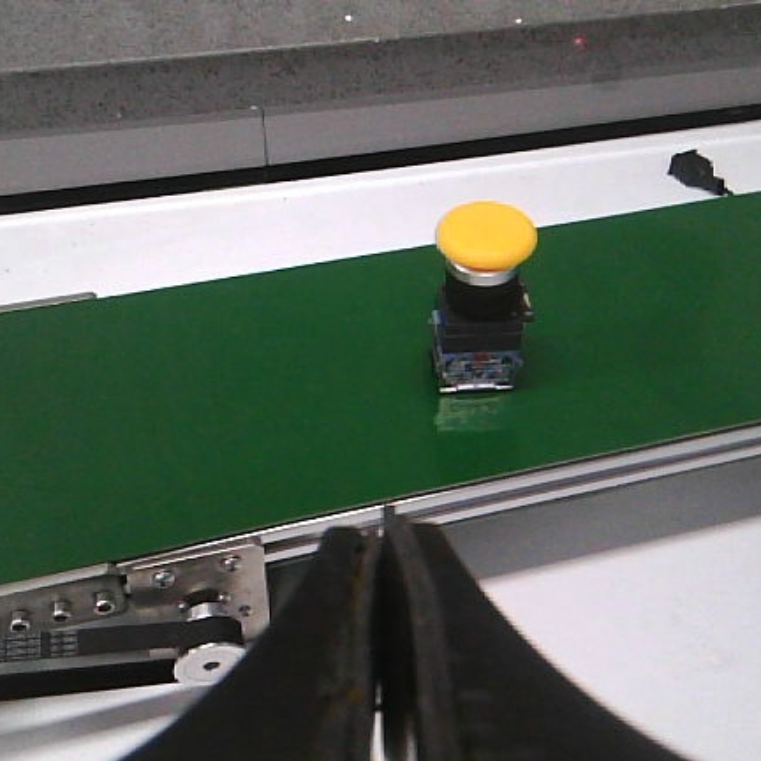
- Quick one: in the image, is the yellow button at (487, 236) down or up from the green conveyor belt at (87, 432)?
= up
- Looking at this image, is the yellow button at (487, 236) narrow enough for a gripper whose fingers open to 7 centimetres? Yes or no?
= Yes
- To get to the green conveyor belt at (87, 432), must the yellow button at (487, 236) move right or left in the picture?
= left
